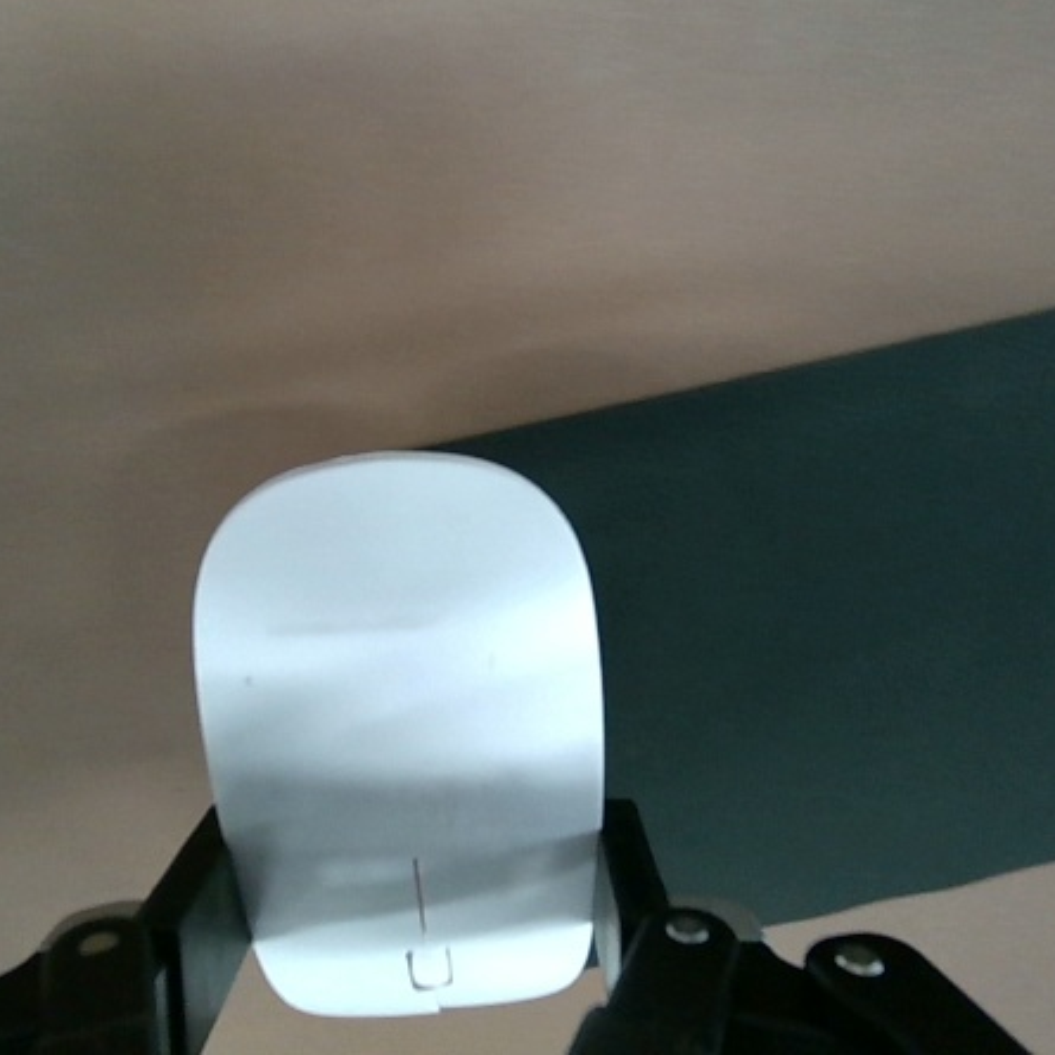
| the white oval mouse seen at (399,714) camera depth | 14 centimeters. |
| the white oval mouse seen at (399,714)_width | 6 centimeters. |
